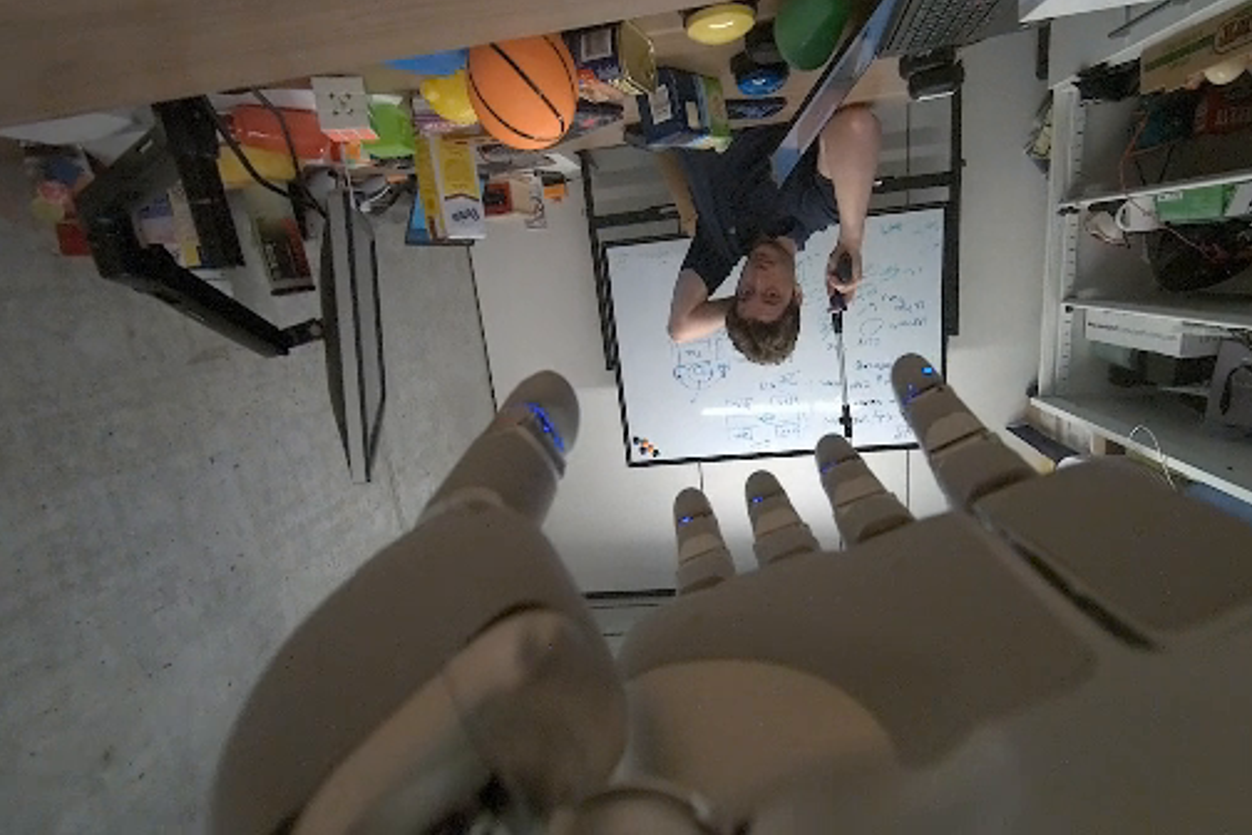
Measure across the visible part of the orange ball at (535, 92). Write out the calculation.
Real size ≈ 10.9 cm
Edge pixels: (470, 103), (578, 86)
Apparent size = √((578 − 470)² + (103 − 86)²) = 109 px
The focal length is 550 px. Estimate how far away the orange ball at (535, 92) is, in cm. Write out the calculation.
Depth = focal length × real size / apparent size = 550 × 10.9 / 109 = 55.0 cm
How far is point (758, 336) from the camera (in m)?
1.407
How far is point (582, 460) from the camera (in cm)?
245.1
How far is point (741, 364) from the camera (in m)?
2.006
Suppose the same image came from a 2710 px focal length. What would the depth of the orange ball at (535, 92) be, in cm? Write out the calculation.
Depth = focal length × real size / apparent size = 2710 × 10.9 / 109 = 271.0 cm
